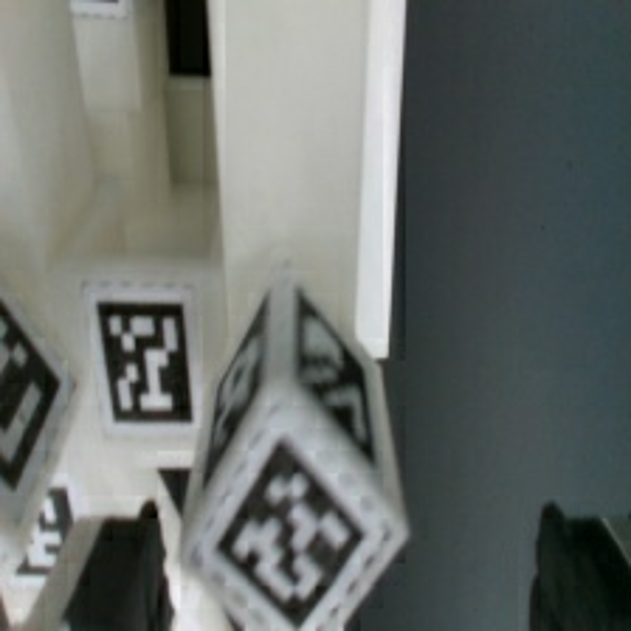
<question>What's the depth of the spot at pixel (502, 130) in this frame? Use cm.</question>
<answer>19.4</answer>
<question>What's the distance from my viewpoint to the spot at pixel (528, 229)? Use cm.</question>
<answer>20.7</answer>
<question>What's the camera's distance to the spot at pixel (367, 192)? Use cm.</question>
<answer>16.8</answer>
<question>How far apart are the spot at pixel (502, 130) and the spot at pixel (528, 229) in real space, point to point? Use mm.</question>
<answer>31</answer>
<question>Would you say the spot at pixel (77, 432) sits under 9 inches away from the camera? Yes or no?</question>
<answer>Yes.</answer>
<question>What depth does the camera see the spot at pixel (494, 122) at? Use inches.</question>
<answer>7.6</answer>
